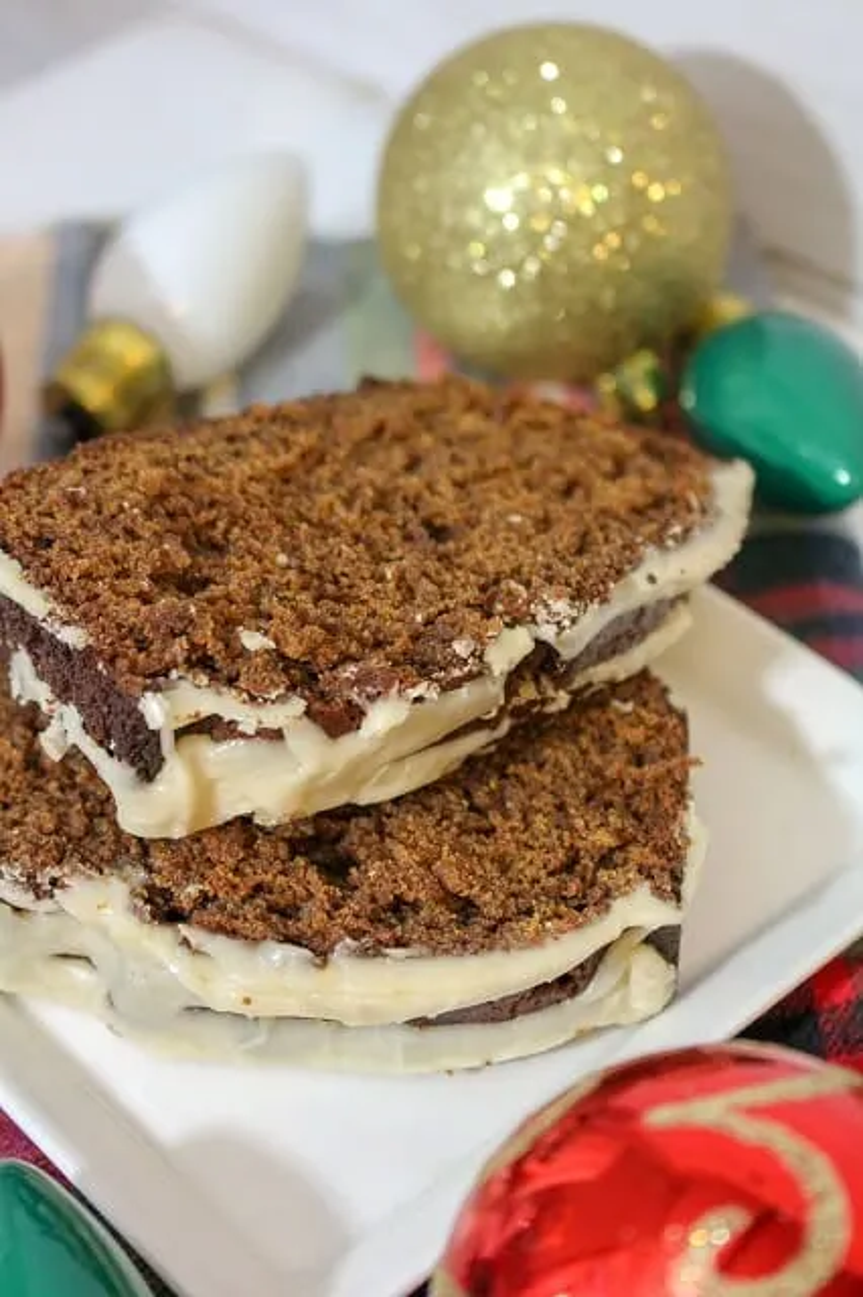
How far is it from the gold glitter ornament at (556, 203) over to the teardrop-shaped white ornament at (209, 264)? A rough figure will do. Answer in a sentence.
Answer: The teardrop-shaped white ornament at (209, 264) lies at a distance from the gold glitter ornament at (556, 203) of about 64 millimeters.
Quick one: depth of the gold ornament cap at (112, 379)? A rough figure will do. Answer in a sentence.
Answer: From where the picture was taken, the gold ornament cap at (112, 379) is about 453 millimeters away.
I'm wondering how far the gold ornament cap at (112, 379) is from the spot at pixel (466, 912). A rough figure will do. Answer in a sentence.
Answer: The spot at pixel (466, 912) and the gold ornament cap at (112, 379) sit about 135 millimeters from each other.
